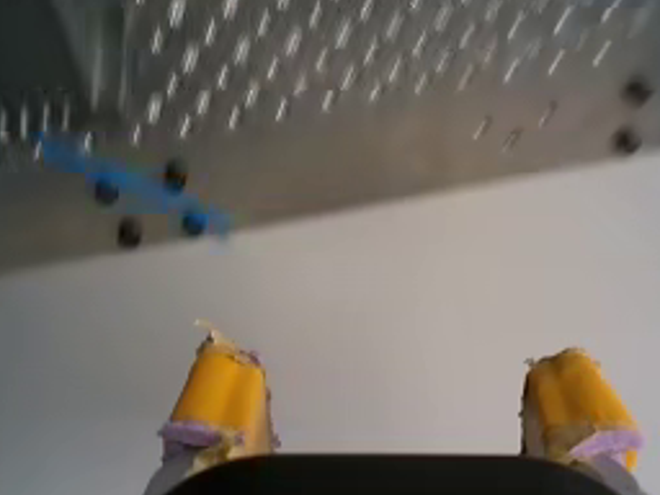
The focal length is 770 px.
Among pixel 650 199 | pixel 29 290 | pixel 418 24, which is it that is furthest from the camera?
pixel 650 199

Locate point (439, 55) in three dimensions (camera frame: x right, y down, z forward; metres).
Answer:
(0.045, -0.079, 0.319)

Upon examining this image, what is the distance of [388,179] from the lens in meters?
0.37

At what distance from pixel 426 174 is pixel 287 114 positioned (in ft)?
0.25

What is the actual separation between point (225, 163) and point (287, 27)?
2.87 inches

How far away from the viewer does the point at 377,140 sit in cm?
34.8

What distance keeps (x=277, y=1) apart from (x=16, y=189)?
141mm

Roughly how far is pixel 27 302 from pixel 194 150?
0.25 metres

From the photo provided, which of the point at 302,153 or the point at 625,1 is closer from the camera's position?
the point at 625,1

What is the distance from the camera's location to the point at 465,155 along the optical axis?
0.36 meters

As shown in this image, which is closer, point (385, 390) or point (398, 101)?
point (398, 101)

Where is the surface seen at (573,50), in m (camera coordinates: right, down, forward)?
(0.104, -0.084, 0.326)

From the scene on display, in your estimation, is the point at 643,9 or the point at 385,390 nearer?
the point at 643,9

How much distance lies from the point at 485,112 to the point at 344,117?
6.5cm

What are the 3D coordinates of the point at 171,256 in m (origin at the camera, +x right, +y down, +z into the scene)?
(-0.110, 0.006, 0.549)

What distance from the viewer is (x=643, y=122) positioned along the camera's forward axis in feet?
1.19

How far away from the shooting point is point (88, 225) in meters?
0.36

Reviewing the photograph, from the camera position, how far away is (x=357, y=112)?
335 millimetres

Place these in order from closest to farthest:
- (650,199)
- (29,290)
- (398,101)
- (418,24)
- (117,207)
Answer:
(418,24) < (398,101) < (117,207) < (29,290) < (650,199)

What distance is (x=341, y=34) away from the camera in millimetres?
307

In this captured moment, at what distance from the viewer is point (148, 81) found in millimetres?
311

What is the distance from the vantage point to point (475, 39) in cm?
31.6

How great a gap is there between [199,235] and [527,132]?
0.534 ft
